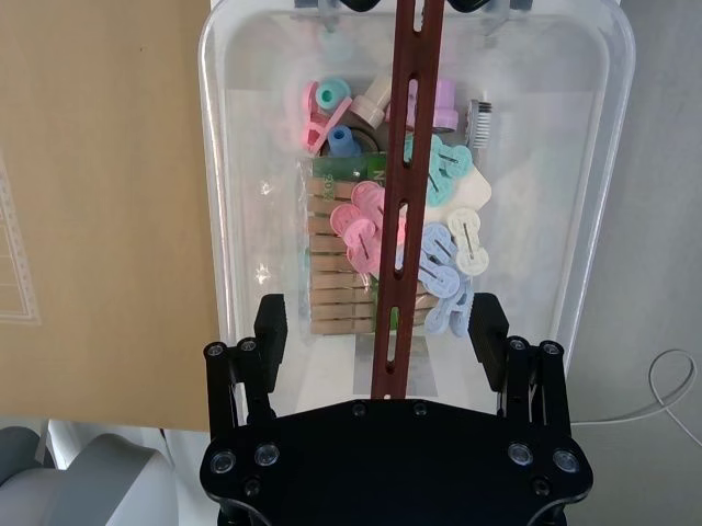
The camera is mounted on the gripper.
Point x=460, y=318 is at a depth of 0.37 meters.
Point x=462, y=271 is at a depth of 0.34 meters.
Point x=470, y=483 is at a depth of 0.10 meters.
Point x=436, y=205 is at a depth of 0.34 meters.
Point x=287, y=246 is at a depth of 0.37 meters.
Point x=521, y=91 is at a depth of 0.33 meters.
